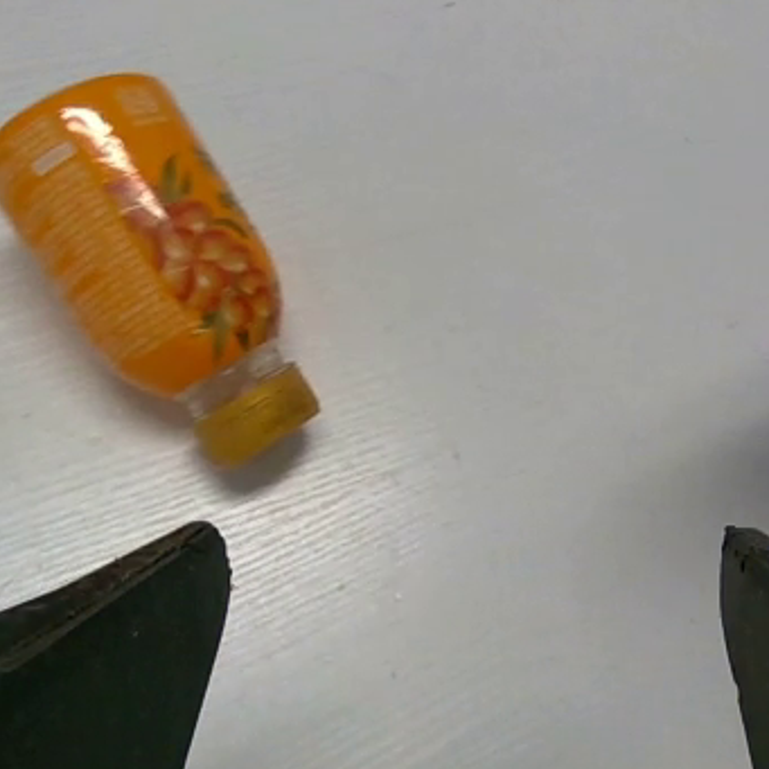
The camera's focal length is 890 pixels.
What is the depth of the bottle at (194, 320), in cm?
25.1
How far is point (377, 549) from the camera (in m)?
0.31
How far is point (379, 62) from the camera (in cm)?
37.4
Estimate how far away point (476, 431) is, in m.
0.34
